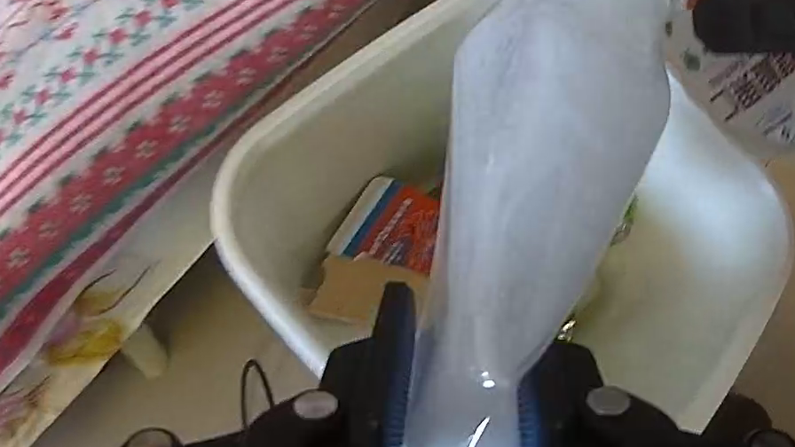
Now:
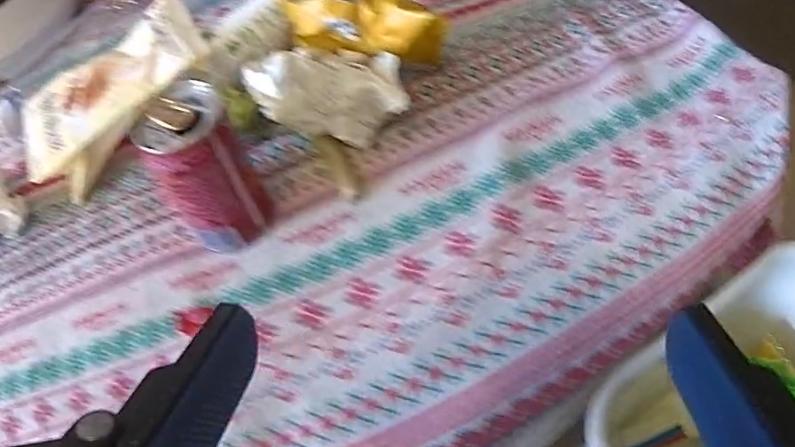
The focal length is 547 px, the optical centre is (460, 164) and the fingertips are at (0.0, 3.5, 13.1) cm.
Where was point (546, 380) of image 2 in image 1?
[100, 144]
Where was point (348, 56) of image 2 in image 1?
out of view
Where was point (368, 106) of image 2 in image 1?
out of view
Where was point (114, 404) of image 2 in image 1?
out of view
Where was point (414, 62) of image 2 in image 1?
out of view
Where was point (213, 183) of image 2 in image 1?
out of view
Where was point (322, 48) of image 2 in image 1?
out of view
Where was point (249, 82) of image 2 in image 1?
out of view
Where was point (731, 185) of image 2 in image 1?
out of view
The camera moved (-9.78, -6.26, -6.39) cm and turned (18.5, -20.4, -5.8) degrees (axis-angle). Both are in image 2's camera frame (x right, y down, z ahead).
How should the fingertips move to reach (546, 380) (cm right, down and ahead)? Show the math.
Same point in image 1: (100, 144)
Lens distortion: too large to triangulate
Depth by eye ≈ 23.7 cm
Right of the camera ≈ 4.0 cm
Down from the camera ≈ 10.0 cm
Offset = (right, down, depth) - fingertips = (4.0, 10.0, 23.7) - (0.0, 3.5, 13.1) = (4.0, 6.5, 10.6) cm
Is that point where the fingertips would close? no
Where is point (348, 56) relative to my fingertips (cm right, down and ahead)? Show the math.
Same point in image 1: out of view, so can't triangulate
Depth by eye ≈ 32.1 cm
Right of the camera ≈ -6.8 cm
Down from the camera ≈ -6.5 cm
Offset = (right, down, depth) - fingertips = (-6.8, -6.5, 32.1) - (0.0, 3.5, 13.1) = (-6.8, -10.0, 19.0) cm
Is that point where the fingertips would close? no
